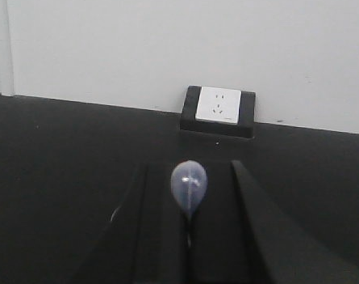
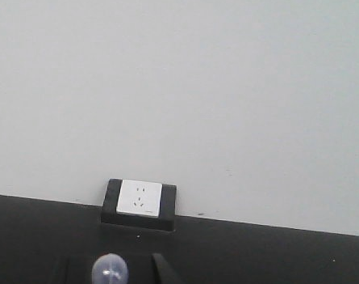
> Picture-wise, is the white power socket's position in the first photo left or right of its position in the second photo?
right
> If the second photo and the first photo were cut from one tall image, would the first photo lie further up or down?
down
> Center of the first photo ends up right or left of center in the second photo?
left
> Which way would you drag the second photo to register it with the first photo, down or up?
up
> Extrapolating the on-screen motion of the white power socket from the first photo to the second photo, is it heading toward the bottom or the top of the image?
the bottom
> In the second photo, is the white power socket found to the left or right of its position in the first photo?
left
